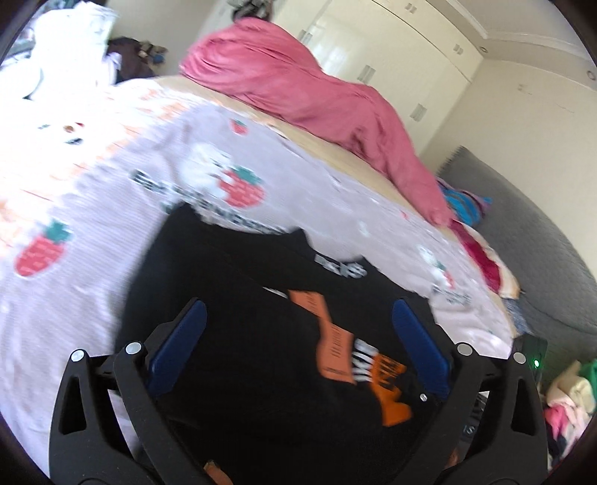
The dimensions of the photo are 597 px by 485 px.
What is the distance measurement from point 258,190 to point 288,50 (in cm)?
107.2

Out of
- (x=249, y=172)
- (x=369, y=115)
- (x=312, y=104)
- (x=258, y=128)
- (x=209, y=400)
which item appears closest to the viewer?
(x=209, y=400)

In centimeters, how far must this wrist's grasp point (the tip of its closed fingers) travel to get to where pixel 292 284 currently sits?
11.8

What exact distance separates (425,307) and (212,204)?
378 mm

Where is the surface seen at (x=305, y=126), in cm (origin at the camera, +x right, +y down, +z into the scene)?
(3.2, -54.0, 102.4)

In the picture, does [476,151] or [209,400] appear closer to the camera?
[209,400]

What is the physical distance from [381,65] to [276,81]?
191.6 cm

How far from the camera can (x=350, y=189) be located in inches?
24.50

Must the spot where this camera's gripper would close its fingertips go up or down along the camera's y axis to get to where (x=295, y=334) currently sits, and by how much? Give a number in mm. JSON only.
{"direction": "down", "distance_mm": 51}

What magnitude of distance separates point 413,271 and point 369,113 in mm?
939

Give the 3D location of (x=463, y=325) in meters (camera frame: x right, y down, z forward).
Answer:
(0.376, 0.200, 0.396)

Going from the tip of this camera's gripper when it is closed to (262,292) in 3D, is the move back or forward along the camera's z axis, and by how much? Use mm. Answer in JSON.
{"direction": "forward", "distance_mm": 77}

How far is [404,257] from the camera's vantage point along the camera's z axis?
1.552 feet

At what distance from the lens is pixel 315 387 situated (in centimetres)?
16.0

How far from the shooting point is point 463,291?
21.42 inches

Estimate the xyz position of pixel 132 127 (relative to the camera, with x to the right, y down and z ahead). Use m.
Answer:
(-0.319, -0.213, 0.318)

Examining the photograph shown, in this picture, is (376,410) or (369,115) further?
(369,115)

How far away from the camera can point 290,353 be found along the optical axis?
0.175 meters

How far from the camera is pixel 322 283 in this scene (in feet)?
0.901

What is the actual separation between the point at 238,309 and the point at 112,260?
126mm

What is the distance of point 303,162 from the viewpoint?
559mm

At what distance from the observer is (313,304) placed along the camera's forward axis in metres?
0.242

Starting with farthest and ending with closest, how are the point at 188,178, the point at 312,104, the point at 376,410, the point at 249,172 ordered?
the point at 312,104 → the point at 249,172 → the point at 188,178 → the point at 376,410

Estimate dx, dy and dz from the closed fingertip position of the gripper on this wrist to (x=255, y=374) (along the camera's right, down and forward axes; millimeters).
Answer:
(-32, 67, 18)

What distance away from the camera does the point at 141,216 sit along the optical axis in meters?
0.206

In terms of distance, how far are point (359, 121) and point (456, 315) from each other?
999 millimetres

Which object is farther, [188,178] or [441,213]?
[441,213]
